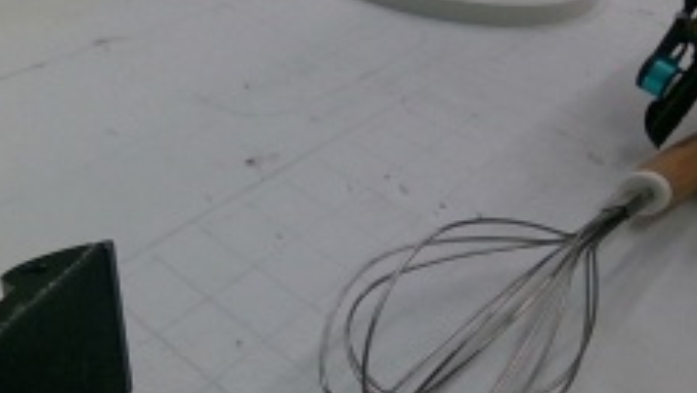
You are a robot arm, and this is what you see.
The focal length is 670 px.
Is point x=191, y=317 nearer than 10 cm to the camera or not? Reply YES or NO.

NO

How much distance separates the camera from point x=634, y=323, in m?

0.212 m

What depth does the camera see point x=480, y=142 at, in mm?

291 mm

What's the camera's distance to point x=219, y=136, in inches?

10.7 in

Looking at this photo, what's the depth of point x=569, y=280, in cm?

22.5 cm

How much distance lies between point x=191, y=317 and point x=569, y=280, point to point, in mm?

125 mm

